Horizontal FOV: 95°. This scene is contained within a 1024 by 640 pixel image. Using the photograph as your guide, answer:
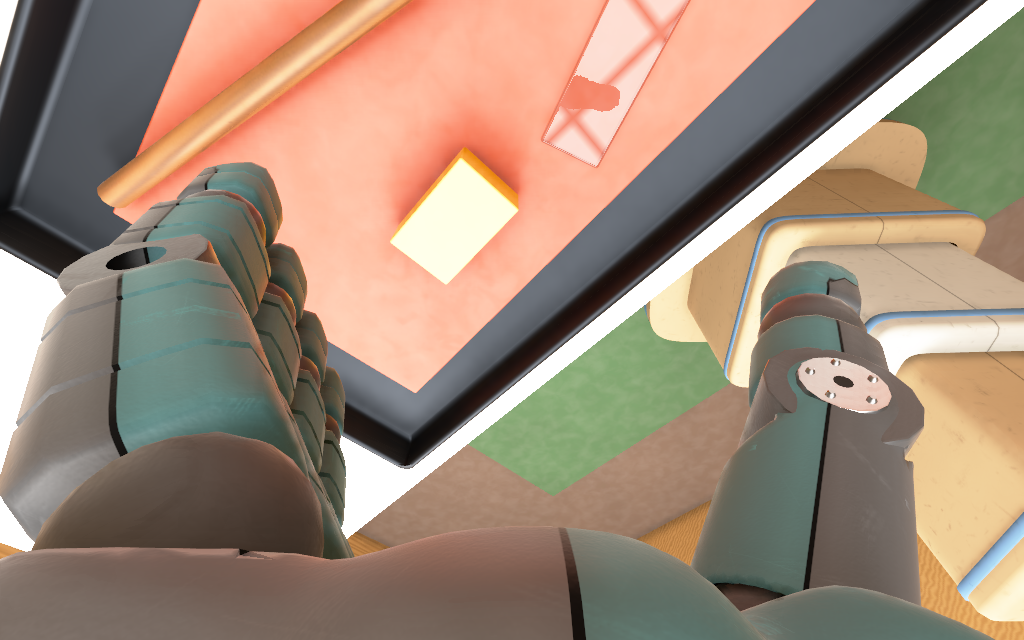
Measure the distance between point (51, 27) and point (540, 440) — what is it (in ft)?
5.027

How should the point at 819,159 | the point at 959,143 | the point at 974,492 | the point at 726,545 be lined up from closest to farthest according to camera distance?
1. the point at 726,545
2. the point at 819,159
3. the point at 974,492
4. the point at 959,143

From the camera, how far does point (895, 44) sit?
0.314 metres

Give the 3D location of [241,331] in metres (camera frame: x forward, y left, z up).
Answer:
(0.069, 0.040, -0.002)

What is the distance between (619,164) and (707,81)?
81 millimetres

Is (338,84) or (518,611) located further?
(338,84)

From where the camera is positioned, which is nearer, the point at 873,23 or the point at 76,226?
the point at 873,23

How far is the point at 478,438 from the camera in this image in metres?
1.651

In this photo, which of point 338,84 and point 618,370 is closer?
point 338,84

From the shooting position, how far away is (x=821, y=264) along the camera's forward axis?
0.158m

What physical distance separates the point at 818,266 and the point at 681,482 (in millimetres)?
1836

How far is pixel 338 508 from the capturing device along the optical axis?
0.155 metres

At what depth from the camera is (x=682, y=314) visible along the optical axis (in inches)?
44.16

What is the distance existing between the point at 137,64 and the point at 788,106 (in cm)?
48.2

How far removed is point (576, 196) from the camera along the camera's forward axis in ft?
1.262

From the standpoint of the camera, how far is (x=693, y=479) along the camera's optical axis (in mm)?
1780

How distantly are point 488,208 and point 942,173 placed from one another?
1.336 m

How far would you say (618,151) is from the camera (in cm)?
36.5

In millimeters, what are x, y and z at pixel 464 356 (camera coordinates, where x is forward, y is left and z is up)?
(487, 49, -38)

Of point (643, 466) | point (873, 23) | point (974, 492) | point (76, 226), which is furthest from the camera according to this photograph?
point (643, 466)

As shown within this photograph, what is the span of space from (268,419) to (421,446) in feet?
1.603

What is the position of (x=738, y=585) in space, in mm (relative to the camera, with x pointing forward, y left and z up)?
(78, -38, -44)

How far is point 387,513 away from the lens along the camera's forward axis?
1913 mm
